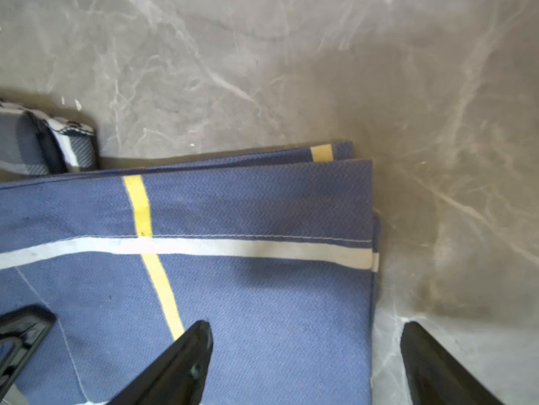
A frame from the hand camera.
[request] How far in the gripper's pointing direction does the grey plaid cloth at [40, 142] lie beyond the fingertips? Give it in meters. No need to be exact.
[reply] The grey plaid cloth: 0.05 m.
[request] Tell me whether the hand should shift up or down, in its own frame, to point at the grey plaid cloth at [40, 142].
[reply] It's up in the gripper's frame.
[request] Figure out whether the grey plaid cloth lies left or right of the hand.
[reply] I'm going with left.
